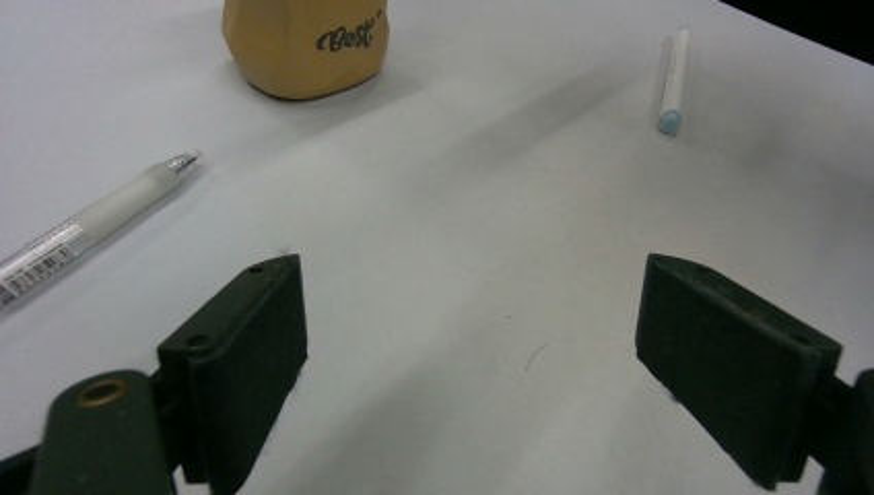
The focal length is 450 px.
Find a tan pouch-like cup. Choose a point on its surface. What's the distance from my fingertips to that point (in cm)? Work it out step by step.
Where the fingertips would meet: pixel (475, 277), depth ≈ 11.4 cm
Tan pouch-like cup: pixel (308, 46), depth ≈ 20.6 cm
Forward = object depth - fingertip depth = 20.6 - 11.4 = 9.2 cm
Right of the fingertips ≈ -6.9 cm
Down from the fingertips ≈ -10.1 cm
Straight-line distance = √(forward² + right² + down²) = √(9.2² + (-6.9)² + (-10.1)²) = 15.3 cm
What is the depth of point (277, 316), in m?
0.082
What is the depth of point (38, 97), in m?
0.202
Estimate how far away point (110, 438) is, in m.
0.052
